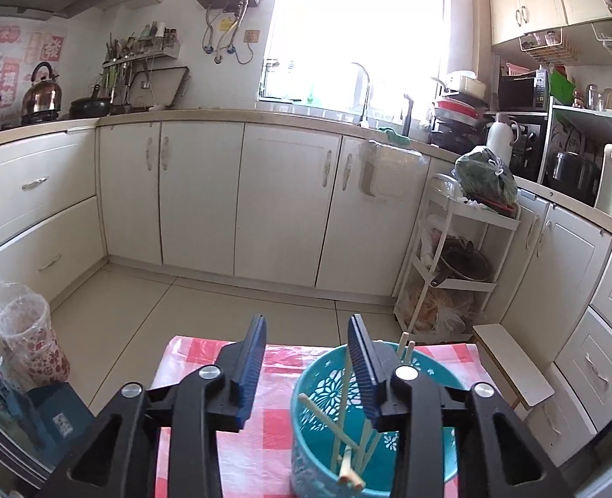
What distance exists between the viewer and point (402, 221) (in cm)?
105.9

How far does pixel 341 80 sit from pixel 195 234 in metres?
1.17

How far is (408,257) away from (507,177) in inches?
21.66

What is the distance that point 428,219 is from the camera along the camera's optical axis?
38.28 inches

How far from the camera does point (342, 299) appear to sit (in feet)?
4.05

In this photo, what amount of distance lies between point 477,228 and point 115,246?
69.01 inches

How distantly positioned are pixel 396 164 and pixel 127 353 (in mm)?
1148

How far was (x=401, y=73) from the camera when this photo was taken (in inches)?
51.35

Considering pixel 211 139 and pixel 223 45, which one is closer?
pixel 211 139

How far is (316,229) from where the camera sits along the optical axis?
1083mm

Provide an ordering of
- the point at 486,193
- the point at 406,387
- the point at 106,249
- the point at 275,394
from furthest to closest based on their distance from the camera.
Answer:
the point at 106,249 → the point at 486,193 → the point at 275,394 → the point at 406,387

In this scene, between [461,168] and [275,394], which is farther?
[461,168]

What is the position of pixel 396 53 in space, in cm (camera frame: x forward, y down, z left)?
(125.4, -120.5, -55.5)

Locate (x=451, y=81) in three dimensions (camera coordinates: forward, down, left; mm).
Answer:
(1114, -940, -811)

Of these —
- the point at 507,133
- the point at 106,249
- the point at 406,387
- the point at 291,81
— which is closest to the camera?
the point at 406,387

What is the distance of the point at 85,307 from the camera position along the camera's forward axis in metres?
0.86

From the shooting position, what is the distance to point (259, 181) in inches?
39.64

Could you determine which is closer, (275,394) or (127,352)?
(275,394)

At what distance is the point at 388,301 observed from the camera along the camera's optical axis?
1229 mm

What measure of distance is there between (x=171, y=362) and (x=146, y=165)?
975mm

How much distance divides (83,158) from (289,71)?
3.931 feet

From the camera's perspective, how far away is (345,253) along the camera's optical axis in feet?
3.69

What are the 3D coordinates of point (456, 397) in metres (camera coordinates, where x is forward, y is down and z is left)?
(0.070, 0.050, -0.051)
